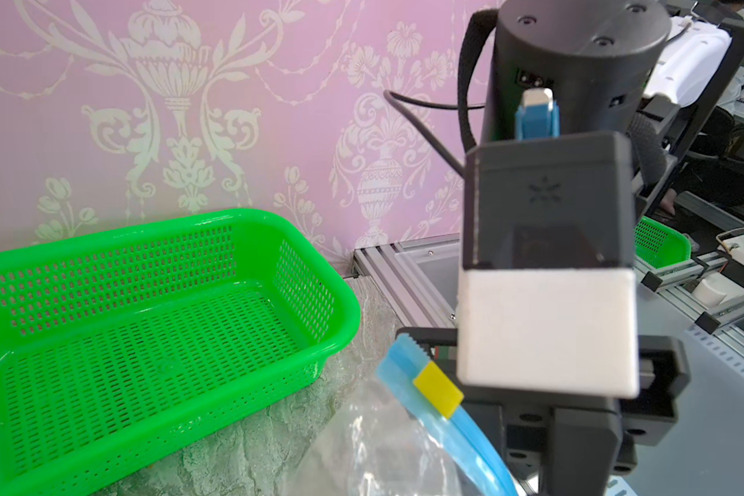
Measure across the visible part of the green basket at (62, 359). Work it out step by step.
True size: about 25.0 cm
Opposite edges: (75, 238), (123, 476)
Apparent size = sqrt((123 - 75)^2 + (476 - 238)^2) = 243 px
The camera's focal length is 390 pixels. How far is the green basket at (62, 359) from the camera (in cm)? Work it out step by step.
Depth = focal length * true size / apparent size = 390 * 25.0 / 243 = 40.1 cm
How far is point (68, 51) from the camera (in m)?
0.374
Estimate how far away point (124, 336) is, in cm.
46.6
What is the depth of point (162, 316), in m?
0.500
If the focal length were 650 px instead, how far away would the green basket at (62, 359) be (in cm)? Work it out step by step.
Depth = focal length * true size / apparent size = 650 * 25.0 / 243 = 66.9 cm
